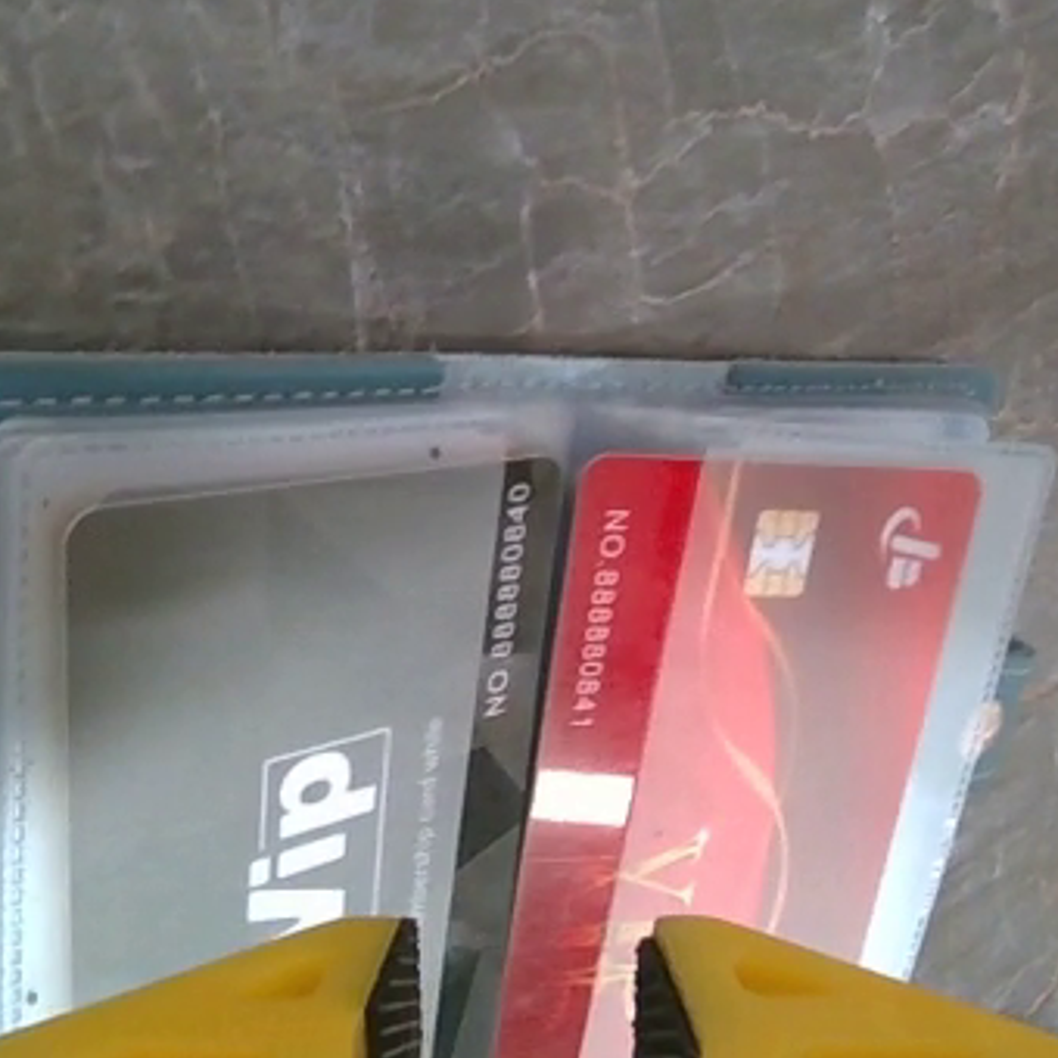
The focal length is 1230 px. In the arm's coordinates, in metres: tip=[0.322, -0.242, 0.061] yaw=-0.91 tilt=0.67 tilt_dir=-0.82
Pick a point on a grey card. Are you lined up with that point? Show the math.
Grey card: pixel (272, 642)
Going straight down, the gripper lands at: (295, 761)
Error right in the image ≈ 0.000 m
Error up in the image ≈ 0.014 m
Image right, in the arm's axes = (cos(yaw), sin(yaw)) = (cos(-0.91), sin(-0.91)) = (0.614, -0.790)
Image up, in the arm's axes = (-sin(yaw), cos(yaw)) = (0.790, 0.614)
Move = error right × image right + error up × image up = 0.000 × (0.614, -0.790) + 0.014 × (0.790, 0.614) = (0.011, 0.009) m
Target = tip + move = (0.322, -0.242) + (0.011, 0.009) = (0.333, -0.233) m
Length of the move = √(0.011² + 0.009²) = 0.014 m
Lined up (within 0.02 m)? 0.014 < 0.02, so yes
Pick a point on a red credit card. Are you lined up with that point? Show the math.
Red credit card: pixel (751, 633)
Going straight down, the gripper lands at: (295, 761)
Error right in the image ≈ 0.057 m
Error up in the image ≈ -0.001 m
Image right, in the arm's axes = (cos(yaw), sin(yaw)) = (cos(-0.91), sin(-0.91)) = (0.614, -0.790)
Image up, in the arm's axes = (-sin(yaw), cos(yaw)) = (0.790, 0.614)
Move = error right × image right + error up × image up = 0.057 × (0.614, -0.790) + (-0.001) × (0.790, 0.614) = (0.034, -0.046) m
Target = tip + move = (0.322, -0.242) + (0.034, -0.046) = (0.356, -0.288) m
Length of the move = √(0.034² + (-0.046)²) = 0.057 m
Lined up (within 0.02 m)? 0.057 ≥ 0.02, so no
